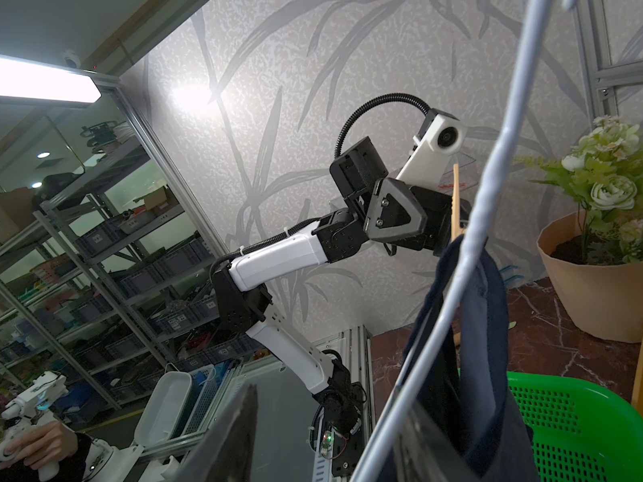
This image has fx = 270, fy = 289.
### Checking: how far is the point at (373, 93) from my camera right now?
66.4 cm

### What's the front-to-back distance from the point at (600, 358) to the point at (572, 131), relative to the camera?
15.3 cm

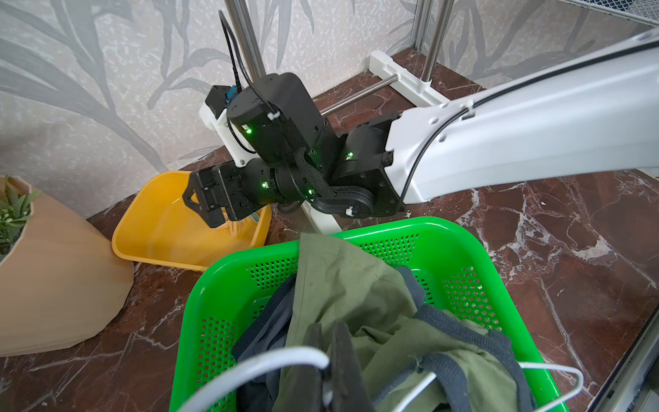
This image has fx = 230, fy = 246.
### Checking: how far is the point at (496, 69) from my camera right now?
61.7 cm

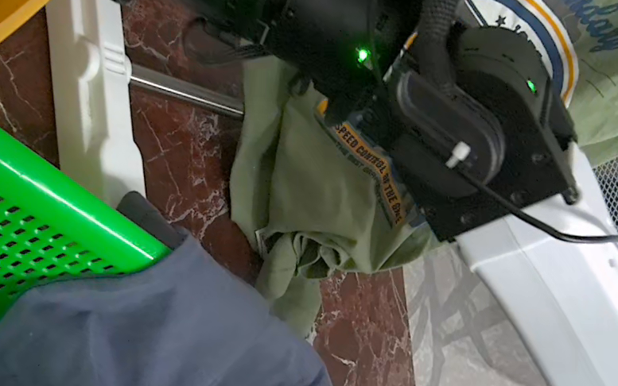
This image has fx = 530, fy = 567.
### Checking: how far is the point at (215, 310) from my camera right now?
28.1 cm

